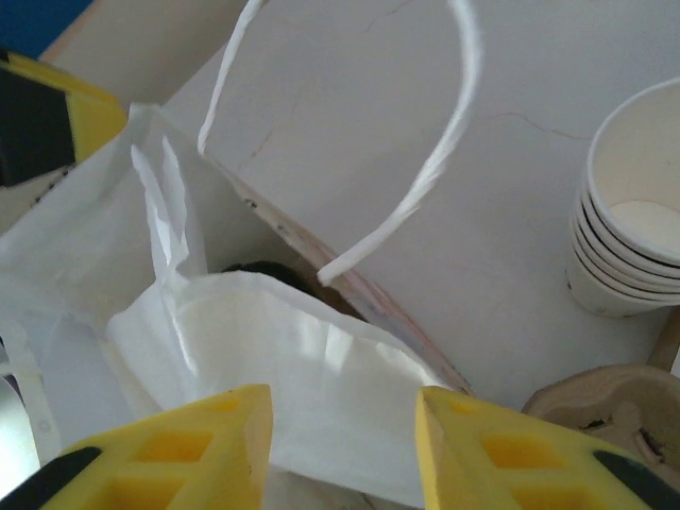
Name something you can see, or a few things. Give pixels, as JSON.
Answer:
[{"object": "looped handle", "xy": [436, 159]}]

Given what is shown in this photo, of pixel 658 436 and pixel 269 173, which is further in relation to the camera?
pixel 269 173

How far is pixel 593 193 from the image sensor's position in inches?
7.20

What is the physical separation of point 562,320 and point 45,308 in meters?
0.357

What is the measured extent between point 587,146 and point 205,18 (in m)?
0.552

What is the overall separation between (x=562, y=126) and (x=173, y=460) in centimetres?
42.9

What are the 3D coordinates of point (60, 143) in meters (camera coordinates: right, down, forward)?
(-0.145, -0.058, 0.216)

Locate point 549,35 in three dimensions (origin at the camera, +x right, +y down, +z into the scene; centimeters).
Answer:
(21.9, -22.7, 42.7)

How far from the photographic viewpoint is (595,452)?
63mm

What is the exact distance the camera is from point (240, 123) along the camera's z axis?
0.544 m

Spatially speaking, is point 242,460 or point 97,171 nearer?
point 242,460

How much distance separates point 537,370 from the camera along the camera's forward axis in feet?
1.096

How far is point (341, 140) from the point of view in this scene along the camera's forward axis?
0.477 metres

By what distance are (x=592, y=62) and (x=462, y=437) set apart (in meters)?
0.458

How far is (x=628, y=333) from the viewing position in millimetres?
319

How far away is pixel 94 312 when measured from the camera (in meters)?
0.234

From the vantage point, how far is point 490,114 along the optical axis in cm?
42.2

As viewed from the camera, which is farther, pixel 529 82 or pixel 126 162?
pixel 529 82
